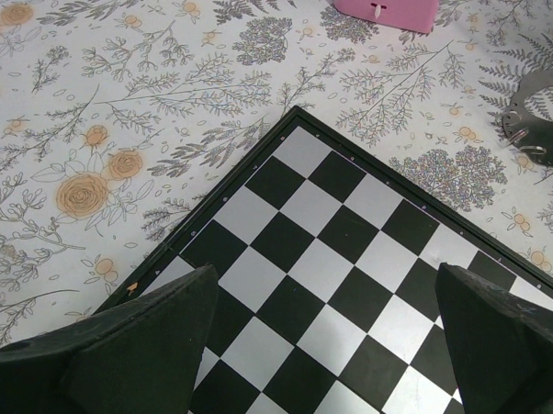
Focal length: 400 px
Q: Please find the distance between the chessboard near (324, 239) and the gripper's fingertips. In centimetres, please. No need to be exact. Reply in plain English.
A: Straight-line range from the fingertips to the chessboard near (324, 239): 15 centimetres.
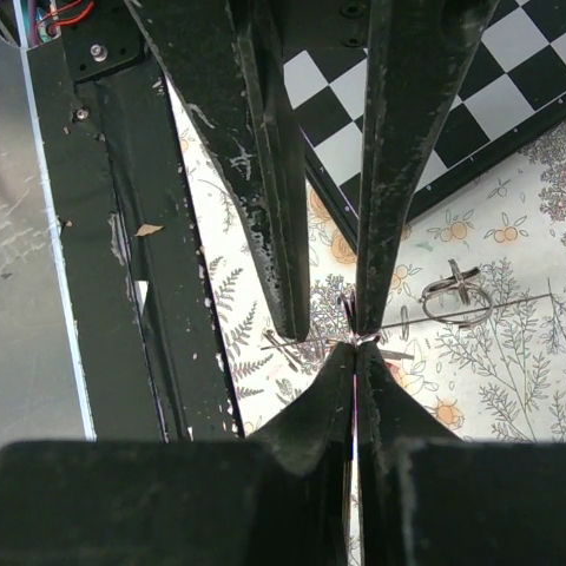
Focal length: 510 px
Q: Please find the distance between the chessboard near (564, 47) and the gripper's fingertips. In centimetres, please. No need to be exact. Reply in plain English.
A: Straight-line range from the fingertips to the chessboard near (564, 47): 31 centimetres.
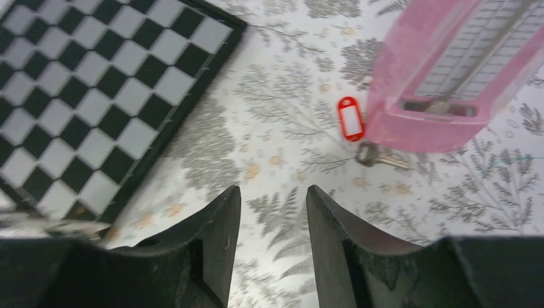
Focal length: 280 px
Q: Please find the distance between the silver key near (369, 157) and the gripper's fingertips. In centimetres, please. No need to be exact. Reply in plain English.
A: Straight-line range from the fingertips to the silver key near (369, 157): 17 centimetres.
